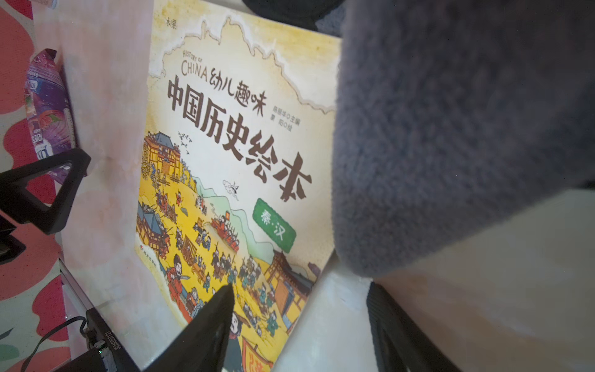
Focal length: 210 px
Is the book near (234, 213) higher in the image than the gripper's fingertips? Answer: Yes.
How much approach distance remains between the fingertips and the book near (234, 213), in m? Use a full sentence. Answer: Ignoring sideways offset, the book near (234, 213) is ahead of the fingertips along the gripper's axis by 0.050 m.
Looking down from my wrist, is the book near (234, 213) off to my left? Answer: yes
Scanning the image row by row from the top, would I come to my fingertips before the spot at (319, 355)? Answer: Yes.
